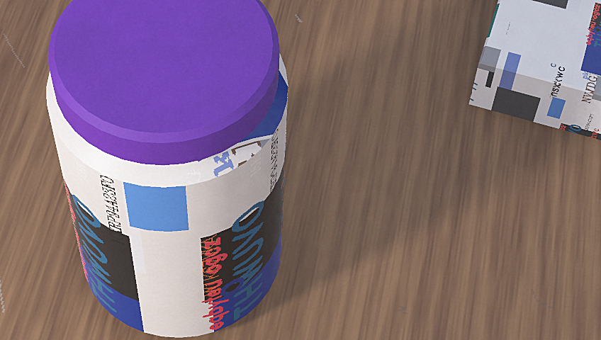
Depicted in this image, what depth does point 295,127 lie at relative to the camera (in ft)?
1.656

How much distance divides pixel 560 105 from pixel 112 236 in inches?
7.63

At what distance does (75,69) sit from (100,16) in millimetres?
20

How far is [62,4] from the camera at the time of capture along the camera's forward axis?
1.758 feet

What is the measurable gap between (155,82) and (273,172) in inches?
2.14

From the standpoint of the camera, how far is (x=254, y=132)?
372 mm

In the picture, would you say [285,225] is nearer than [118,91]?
No

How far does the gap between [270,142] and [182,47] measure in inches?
1.51

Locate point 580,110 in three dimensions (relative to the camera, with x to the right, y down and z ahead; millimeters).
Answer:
(109, -23, 495)

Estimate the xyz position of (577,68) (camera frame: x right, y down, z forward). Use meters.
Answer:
(0.106, -0.039, 0.490)

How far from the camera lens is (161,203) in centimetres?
37.2

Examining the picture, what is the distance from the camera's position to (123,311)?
0.440m

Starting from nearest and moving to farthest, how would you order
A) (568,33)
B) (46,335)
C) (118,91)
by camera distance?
(118,91), (46,335), (568,33)

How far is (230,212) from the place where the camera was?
1.271 ft

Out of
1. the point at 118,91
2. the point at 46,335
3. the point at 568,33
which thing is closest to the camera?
the point at 118,91

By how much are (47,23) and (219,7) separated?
0.174 m

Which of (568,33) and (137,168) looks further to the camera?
(568,33)

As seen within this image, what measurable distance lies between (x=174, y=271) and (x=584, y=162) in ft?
0.596

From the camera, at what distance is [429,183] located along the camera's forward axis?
1.615 ft

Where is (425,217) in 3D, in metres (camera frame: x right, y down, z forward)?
(0.047, 0.018, 0.484)

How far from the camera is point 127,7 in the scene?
37.5cm

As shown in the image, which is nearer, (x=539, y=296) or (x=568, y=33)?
(x=539, y=296)

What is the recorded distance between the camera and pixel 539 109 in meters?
0.502
